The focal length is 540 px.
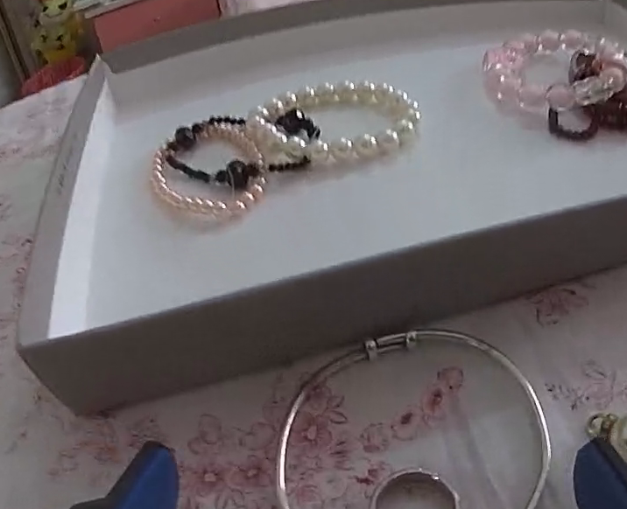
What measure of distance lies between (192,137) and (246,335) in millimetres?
128

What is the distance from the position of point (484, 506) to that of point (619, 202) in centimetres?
8.9

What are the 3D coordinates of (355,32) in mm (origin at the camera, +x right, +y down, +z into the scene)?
(21, -127, 289)

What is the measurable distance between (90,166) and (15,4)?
2.012 m

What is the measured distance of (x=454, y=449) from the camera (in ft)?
0.409

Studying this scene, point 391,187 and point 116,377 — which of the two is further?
point 391,187

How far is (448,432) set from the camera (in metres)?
0.128

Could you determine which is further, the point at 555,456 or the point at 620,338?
the point at 620,338

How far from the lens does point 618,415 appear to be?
122 millimetres

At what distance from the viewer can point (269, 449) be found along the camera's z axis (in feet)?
0.436

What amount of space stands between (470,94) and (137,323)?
189mm

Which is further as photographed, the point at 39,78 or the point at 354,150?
the point at 39,78

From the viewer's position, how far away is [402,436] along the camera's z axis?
0.425 ft

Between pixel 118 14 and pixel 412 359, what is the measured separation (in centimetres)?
185.3

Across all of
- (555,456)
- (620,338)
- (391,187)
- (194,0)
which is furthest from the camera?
(194,0)

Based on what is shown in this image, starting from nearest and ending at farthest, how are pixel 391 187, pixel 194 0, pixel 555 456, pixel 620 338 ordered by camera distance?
1. pixel 555 456
2. pixel 620 338
3. pixel 391 187
4. pixel 194 0

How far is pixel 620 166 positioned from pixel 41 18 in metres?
2.045

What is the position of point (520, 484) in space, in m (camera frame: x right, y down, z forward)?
(0.049, 0.055, 0.115)

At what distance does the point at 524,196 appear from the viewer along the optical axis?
0.613ft

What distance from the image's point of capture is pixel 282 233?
0.189 m

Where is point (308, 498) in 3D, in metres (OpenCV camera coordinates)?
(-0.002, 0.059, 0.122)

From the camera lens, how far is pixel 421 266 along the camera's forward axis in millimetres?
132

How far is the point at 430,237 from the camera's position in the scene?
17.8cm
